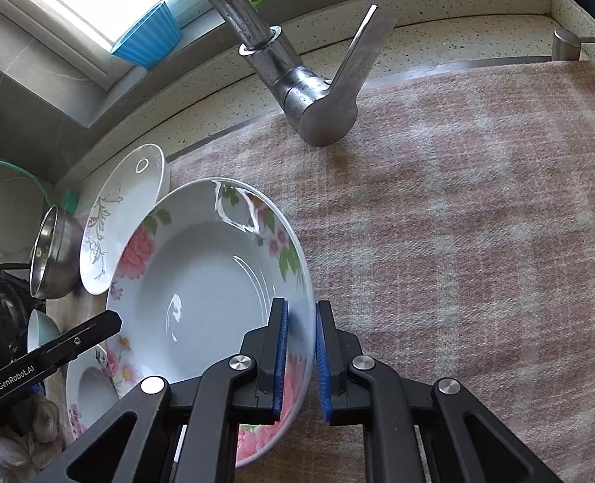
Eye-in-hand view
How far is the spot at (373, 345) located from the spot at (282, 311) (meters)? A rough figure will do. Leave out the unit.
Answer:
0.06
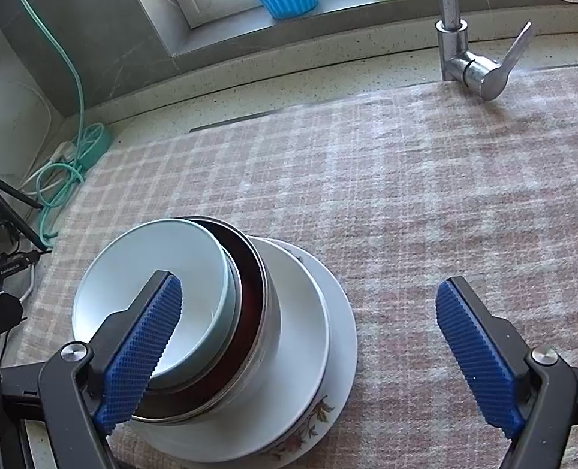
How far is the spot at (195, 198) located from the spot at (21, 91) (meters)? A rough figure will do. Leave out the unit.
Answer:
0.56
